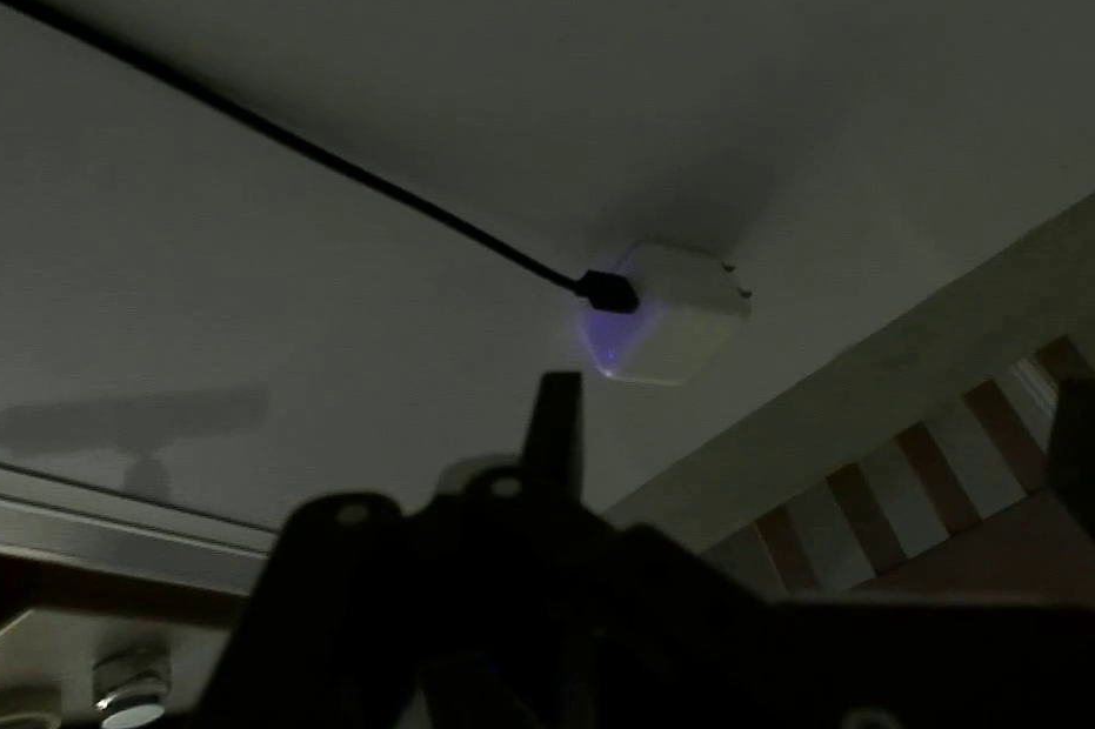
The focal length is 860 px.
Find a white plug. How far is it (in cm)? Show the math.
Position in the image: (655, 345)
Edges: (604, 373), (714, 259)
Size in the image = sqrt((714 - 604)**2 + (373 - 259)**2) = 158 px
Real size ~ 5.7 cm
Distance from the camera = focal length * real size / size in the image = 860 * 5.7 / 158 = 31.0 cm
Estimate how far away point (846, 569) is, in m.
0.707
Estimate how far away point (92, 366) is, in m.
0.239
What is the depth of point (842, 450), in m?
0.551
